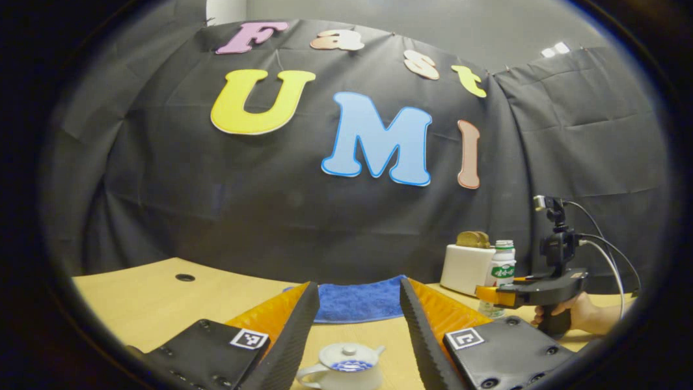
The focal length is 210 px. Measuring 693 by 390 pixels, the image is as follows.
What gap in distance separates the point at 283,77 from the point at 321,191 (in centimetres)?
51.1

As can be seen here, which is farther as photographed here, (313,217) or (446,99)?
(446,99)

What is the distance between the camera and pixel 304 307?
107 mm

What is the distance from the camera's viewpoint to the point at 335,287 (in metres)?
0.532

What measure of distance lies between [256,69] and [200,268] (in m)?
0.858

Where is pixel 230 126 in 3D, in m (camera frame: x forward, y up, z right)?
(0.593, 0.256, -0.396)

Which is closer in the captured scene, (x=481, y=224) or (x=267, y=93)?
(x=267, y=93)

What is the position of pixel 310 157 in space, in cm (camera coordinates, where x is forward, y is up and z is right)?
(64.2, 13.1, -11.3)

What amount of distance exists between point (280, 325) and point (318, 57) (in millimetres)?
961

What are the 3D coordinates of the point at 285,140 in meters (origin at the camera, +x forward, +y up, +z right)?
(0.630, 0.193, -0.196)

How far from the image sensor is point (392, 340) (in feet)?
1.000

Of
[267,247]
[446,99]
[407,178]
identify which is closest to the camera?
[267,247]

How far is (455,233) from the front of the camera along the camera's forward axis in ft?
2.354

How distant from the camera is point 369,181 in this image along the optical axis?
668 millimetres

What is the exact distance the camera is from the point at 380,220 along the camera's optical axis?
0.664 meters

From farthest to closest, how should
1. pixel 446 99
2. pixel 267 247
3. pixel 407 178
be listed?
1. pixel 446 99
2. pixel 407 178
3. pixel 267 247

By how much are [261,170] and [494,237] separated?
96.1 centimetres

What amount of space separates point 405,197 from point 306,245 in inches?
14.47

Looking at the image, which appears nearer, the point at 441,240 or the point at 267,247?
the point at 267,247

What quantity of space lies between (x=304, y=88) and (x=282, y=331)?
2.570 ft

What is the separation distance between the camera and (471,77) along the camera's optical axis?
34.31 inches

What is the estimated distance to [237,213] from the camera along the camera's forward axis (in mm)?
588

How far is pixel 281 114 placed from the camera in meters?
0.634
